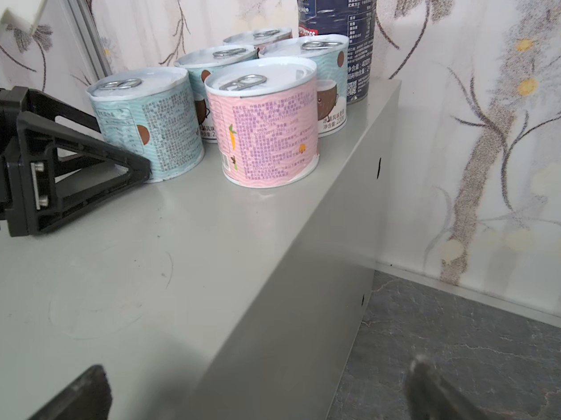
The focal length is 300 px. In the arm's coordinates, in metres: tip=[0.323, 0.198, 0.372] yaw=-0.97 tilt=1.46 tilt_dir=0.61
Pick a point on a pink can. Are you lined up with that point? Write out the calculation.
Pink can: pixel (269, 125)
Where the gripper would land if lowered vertically: (259, 408)
Gap right in the picture ≈ 0.014 m
Gap up in the picture ≈ 0.127 m
Picture right, in the arm's axes = (cos(yaw), sin(yaw)) = (cos(-0.97), sin(-0.97)) = (0.565, -0.825)
Picture up, in the arm's axes = (-sin(yaw), cos(yaw)) = (0.825, 0.565)
Move = gap right × picture right + gap up × picture up = 0.014 × (0.565, -0.825) + 0.127 × (0.825, 0.565) = (0.113, 0.060) m
Target = tip + move = (0.323, 0.198) + (0.113, 0.060) = (0.436, 0.258) m
Length of the move = √(0.113² + 0.060²) = 0.128 m
Lined up (within 0.02 m)? 0.128 ≥ 0.02, so no
